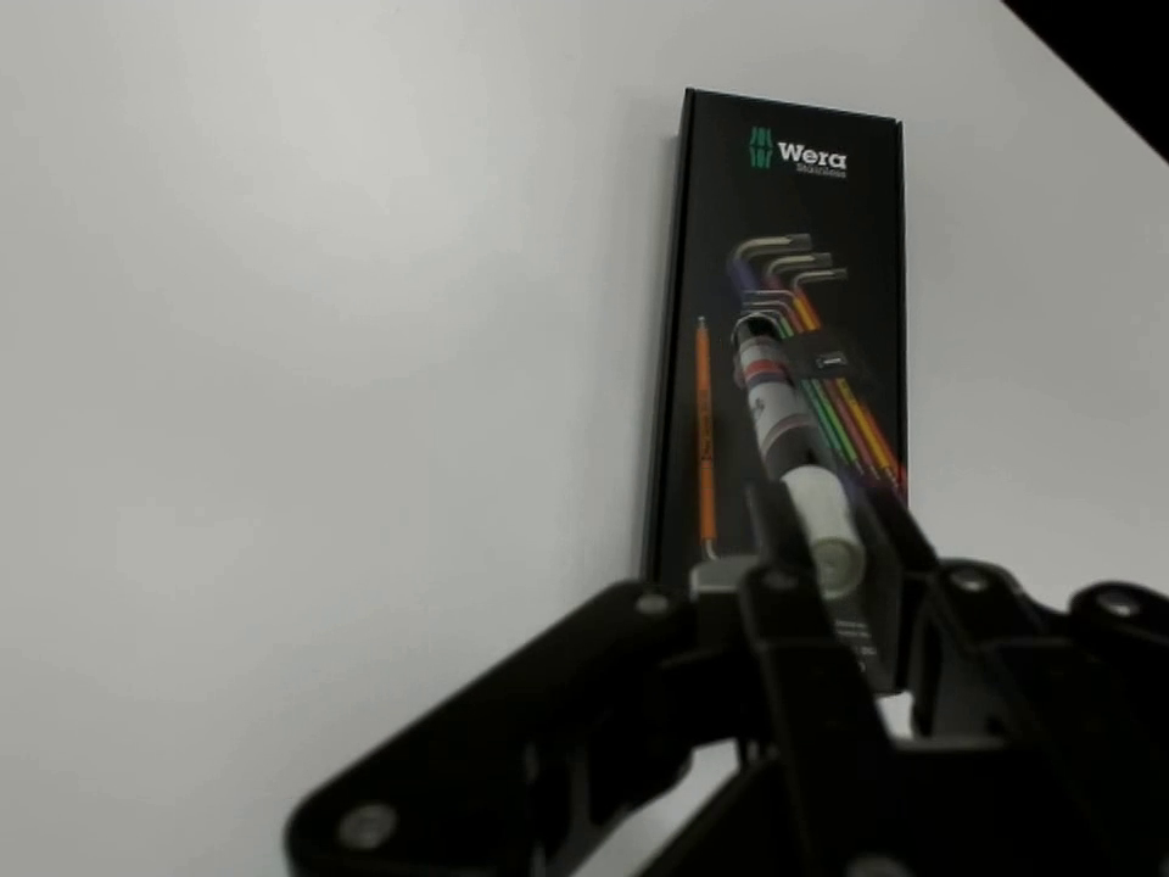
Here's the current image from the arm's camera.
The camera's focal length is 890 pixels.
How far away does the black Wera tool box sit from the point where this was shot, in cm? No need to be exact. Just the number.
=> 19
